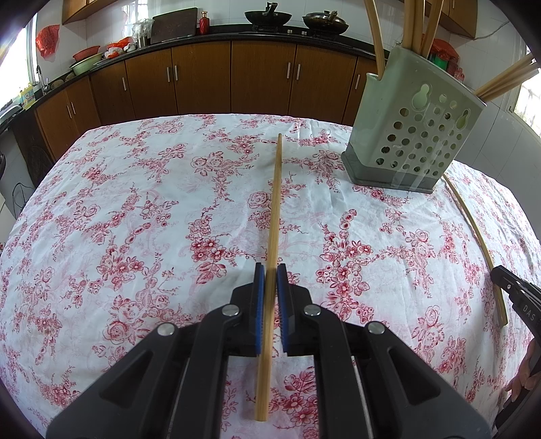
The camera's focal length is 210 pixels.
Query: distance from point [200, 109] to the floral tablecloth near [135, 209]? Answer in a sentence.
Result: I'd say 51.9 inches.
Query: distance from the perforated green plastic holder near [412, 134] to point [292, 245]? Answer in a sentence.
Result: I'd say 6.0 inches.
Query: distance from point [146, 101] to point [351, 140]? Answer in a sentence.
Result: I'd say 59.1 inches.
Query: distance from point [181, 293] to point [278, 61]? Answer in a sentence.
Result: I'd say 50.9 inches.
Query: The perforated green plastic holder near [412, 134] is less than 4 inches from camera, true? Reply YES or NO.
Result: NO
Query: Okay, point [278, 61] versus the floral tablecloth near [135, 209]: which one's closer to the camera? Tell me briefly.
Result: Going with the floral tablecloth near [135, 209].
Query: Tell me the distance between the camera and point [181, 293]. Tell me briefly.
Result: Close to 4.6 inches.
